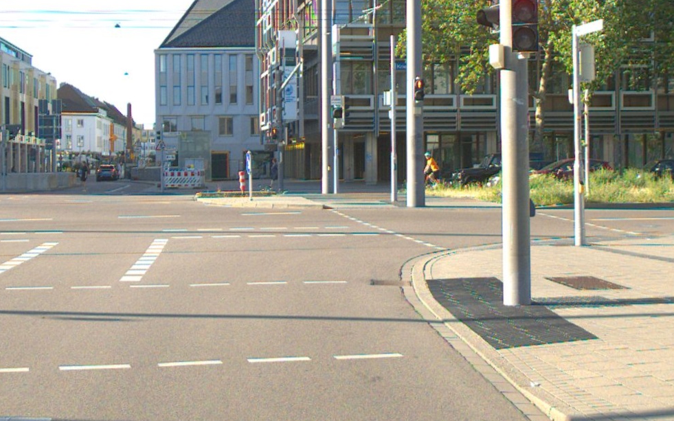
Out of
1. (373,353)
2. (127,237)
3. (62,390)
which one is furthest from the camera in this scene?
(127,237)

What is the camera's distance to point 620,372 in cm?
787

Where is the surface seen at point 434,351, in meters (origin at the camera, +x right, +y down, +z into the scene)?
(0.77, 1.06, 8.89)

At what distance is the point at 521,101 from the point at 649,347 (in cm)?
6094

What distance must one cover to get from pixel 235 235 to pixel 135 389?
1347cm

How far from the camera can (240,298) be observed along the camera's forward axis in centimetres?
1185

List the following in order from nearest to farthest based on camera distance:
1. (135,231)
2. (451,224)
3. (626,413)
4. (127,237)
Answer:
(626,413) → (127,237) → (135,231) → (451,224)

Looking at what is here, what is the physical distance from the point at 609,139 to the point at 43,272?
59.7 metres

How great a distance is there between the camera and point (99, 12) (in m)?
33.4

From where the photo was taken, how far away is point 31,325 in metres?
9.86

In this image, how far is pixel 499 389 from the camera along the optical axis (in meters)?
7.45

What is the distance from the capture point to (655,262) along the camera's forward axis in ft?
49.9

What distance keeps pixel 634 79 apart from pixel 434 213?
5279 cm

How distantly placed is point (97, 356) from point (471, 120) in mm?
60736

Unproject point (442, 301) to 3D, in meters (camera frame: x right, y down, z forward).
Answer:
(1.10, 0.91, 11.73)

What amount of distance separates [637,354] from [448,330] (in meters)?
1.90

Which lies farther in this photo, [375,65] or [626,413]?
[375,65]

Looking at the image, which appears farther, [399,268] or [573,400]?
[399,268]

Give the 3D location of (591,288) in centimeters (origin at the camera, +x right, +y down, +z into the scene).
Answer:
(288, 83, 1280)

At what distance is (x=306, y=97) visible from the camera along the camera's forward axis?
72294mm

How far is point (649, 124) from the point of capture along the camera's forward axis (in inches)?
2750

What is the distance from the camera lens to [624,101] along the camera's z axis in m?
68.8

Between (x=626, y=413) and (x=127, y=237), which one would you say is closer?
(x=626, y=413)
